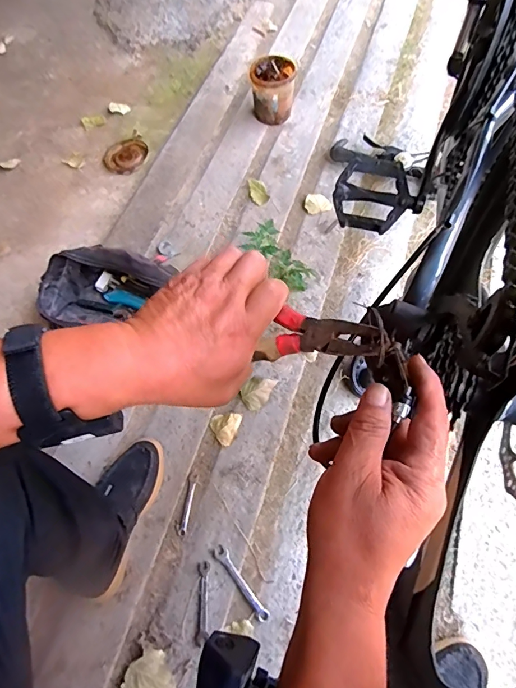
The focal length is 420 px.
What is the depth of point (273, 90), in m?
1.161
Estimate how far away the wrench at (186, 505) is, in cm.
79.5
